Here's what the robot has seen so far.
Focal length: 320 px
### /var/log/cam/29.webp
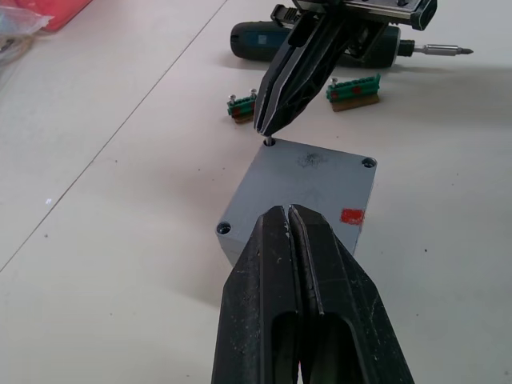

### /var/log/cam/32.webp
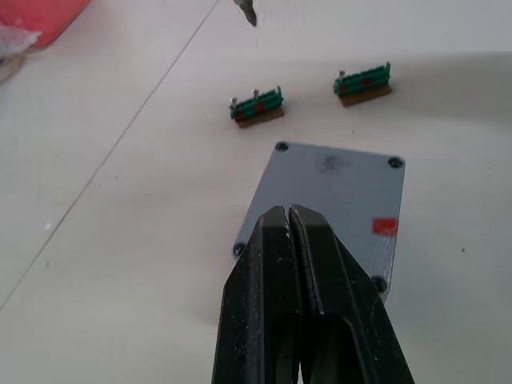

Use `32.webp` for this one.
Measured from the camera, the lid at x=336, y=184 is 15.9 centimetres away.
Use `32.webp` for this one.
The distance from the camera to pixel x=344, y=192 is 15.6 centimetres.
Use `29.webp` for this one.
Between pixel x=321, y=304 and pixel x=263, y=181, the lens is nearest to pixel x=321, y=304.
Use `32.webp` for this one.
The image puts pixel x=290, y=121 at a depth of 27.4 centimetres.
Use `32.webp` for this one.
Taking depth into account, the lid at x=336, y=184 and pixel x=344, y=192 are 0.6 centimetres apart.
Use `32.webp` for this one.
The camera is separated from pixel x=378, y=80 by 26.7 centimetres.
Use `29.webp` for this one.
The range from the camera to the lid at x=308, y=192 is 17.4 centimetres.
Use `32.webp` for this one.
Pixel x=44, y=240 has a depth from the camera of 25.5 centimetres.
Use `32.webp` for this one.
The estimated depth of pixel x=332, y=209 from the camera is 15.2 centimetres.
